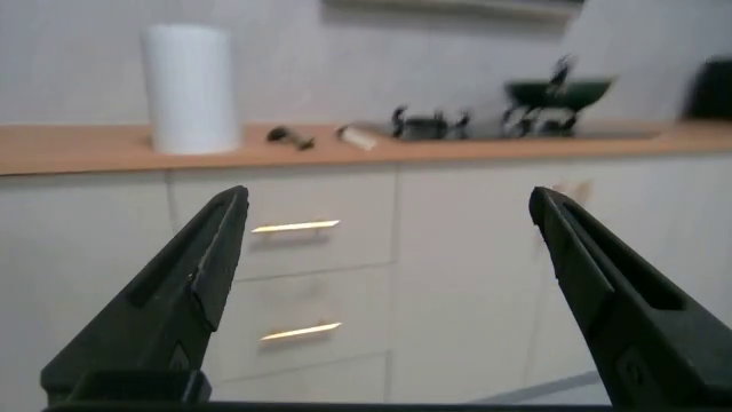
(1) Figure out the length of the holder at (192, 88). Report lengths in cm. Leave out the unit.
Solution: 19.0
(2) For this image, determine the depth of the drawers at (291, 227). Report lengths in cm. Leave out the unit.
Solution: 66.5
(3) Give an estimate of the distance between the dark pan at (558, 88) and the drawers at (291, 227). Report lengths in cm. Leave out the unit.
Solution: 66.9
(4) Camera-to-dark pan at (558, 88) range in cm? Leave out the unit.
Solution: 85.1
